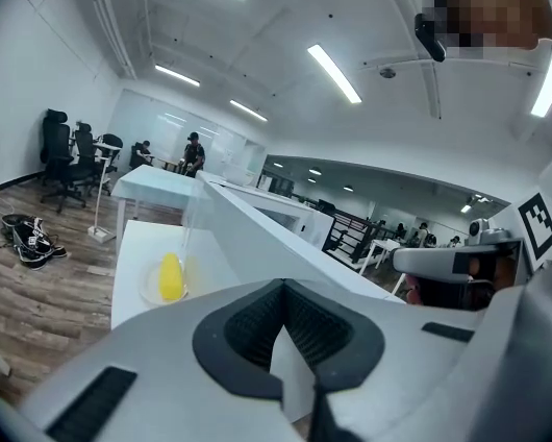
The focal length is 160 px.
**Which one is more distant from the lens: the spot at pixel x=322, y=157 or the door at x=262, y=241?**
Given the spot at pixel x=322, y=157 and the door at x=262, y=241, the farther one from the lens is the spot at pixel x=322, y=157.

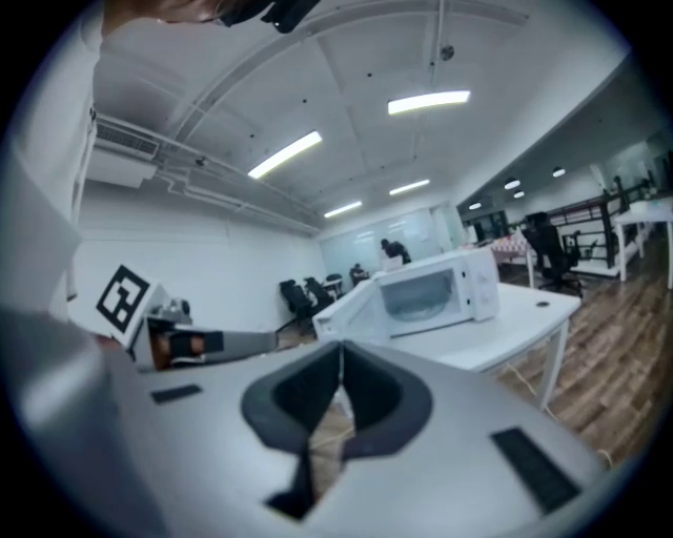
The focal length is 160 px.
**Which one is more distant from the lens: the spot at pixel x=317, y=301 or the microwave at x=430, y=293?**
Given the spot at pixel x=317, y=301 and the microwave at x=430, y=293, the farther one from the lens is the spot at pixel x=317, y=301.

